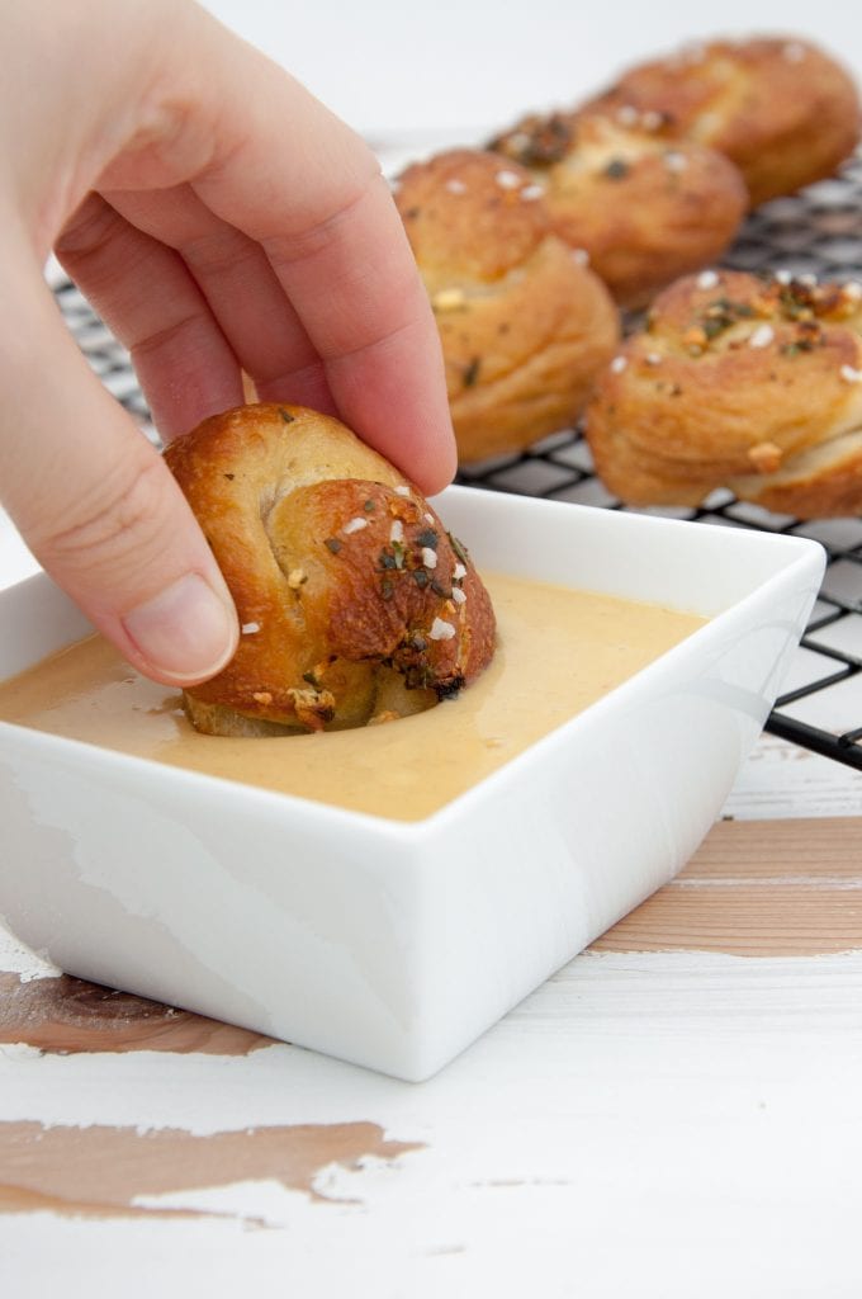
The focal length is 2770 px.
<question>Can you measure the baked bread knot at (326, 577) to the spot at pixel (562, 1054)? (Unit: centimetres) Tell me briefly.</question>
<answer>Somewhere around 7.5 centimetres.</answer>
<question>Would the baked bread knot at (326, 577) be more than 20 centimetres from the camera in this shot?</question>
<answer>Yep.</answer>
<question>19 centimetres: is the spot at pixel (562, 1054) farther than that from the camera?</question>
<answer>Yep.</answer>
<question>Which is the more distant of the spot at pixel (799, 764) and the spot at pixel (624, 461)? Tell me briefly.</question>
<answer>I'd go with the spot at pixel (624, 461).</answer>
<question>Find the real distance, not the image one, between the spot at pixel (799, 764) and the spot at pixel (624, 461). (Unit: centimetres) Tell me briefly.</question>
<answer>Close to 11.0 centimetres.</answer>
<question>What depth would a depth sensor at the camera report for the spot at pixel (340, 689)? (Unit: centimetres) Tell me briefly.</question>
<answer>Around 39.8 centimetres.</answer>
